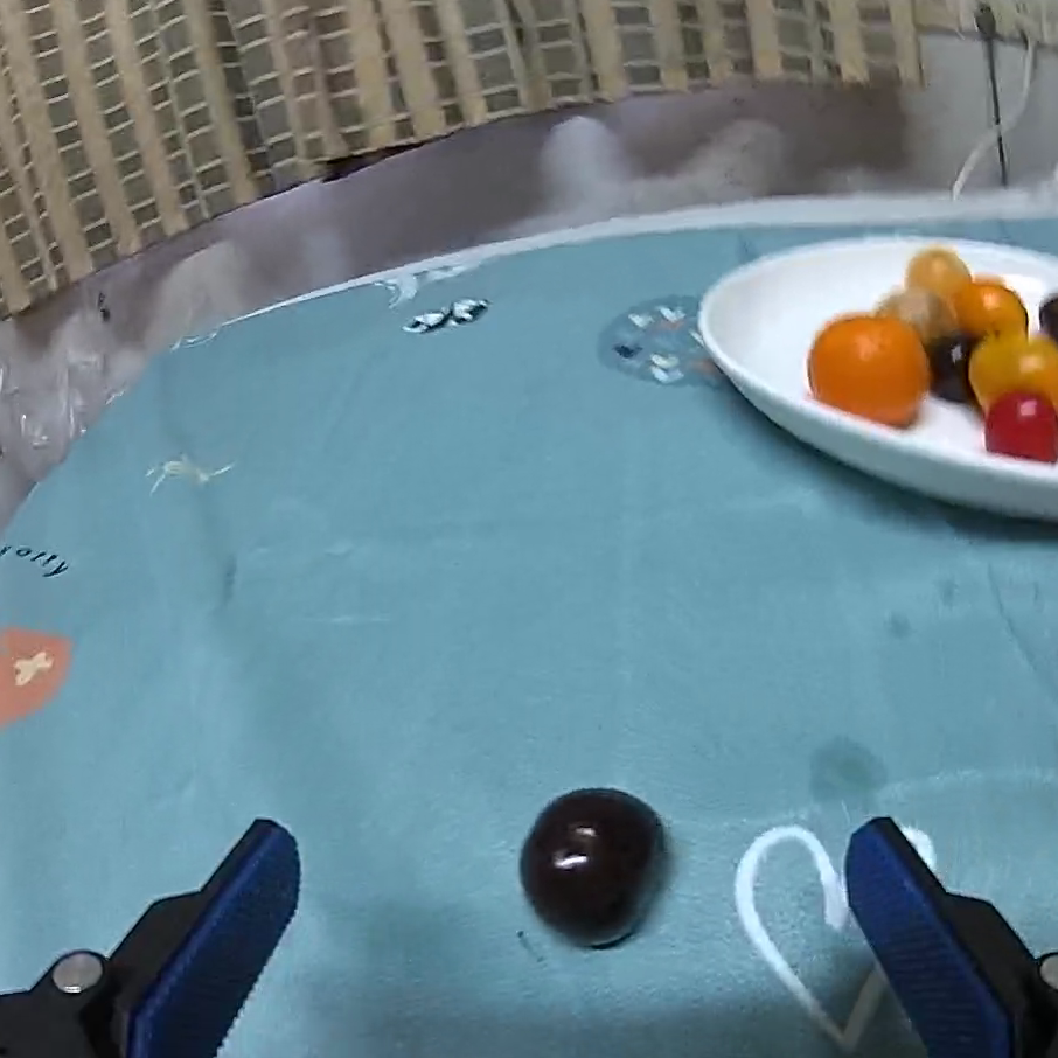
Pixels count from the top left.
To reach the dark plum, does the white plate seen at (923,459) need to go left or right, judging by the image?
Left.
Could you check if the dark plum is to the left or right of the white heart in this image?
Left.
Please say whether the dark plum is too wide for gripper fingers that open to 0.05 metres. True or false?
False.
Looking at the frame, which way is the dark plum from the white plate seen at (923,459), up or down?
Down.
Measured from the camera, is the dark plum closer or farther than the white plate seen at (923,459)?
Closer.
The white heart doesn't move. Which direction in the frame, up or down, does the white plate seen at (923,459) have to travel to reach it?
Down.
